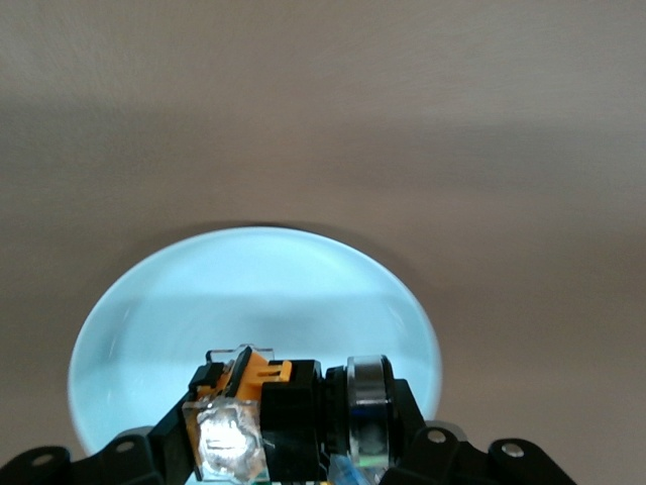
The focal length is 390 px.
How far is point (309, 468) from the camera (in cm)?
11.9
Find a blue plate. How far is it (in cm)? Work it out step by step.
Position in the image: (293, 292)
Edges: (73, 350), (424, 313)
Apparent span = √((424 - 73)² + (350 - 313)²) = 353 px
True span ≈ 16.9 cm
Distance from the camera = focal length · true span / apparent span = 390 · 16.9 / 353 = 18.7 cm
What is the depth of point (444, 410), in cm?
24.4
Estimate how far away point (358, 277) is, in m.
0.20
